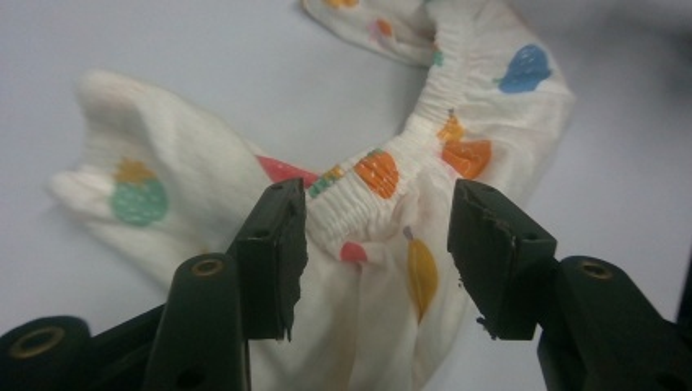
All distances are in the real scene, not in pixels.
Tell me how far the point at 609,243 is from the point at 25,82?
0.303 metres

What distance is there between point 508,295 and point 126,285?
0.137m

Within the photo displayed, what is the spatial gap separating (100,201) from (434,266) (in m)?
0.118

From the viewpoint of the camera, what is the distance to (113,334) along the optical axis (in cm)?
6.1

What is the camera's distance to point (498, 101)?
0.175 metres

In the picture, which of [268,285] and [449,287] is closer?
[268,285]

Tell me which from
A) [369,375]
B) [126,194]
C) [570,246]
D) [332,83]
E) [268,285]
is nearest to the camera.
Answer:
[268,285]

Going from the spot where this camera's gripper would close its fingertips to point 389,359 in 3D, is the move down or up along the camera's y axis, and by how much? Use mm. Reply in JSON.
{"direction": "down", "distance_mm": 40}

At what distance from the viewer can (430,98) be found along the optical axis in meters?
0.177

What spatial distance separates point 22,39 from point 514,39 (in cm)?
26.3

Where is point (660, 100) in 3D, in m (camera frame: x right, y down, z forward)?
(0.205, -0.063, 0.229)

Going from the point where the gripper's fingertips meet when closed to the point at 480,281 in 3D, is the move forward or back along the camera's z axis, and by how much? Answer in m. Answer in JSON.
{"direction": "back", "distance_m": 0.031}

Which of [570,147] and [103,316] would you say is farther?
[570,147]

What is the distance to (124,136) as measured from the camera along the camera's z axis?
0.117 meters

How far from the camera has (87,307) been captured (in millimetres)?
134

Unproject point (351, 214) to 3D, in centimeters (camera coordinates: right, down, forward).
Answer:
(0.2, 0.6, 12.6)

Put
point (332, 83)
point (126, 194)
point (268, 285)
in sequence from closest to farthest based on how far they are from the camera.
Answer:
point (268, 285) → point (126, 194) → point (332, 83)

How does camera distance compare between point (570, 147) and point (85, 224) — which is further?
point (570, 147)

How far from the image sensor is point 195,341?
51mm

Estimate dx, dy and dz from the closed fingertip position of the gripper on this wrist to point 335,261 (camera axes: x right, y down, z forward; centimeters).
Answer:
(-1.3, 1.6, 1.4)

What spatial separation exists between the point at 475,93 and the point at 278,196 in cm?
13.0

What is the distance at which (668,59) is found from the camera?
250 mm

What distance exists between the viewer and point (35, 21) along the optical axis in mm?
196

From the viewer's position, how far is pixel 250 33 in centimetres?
20.6

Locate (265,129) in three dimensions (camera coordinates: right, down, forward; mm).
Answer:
(-41, -34, 180)

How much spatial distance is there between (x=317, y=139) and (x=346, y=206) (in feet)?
0.216

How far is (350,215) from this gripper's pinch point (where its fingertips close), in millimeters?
15
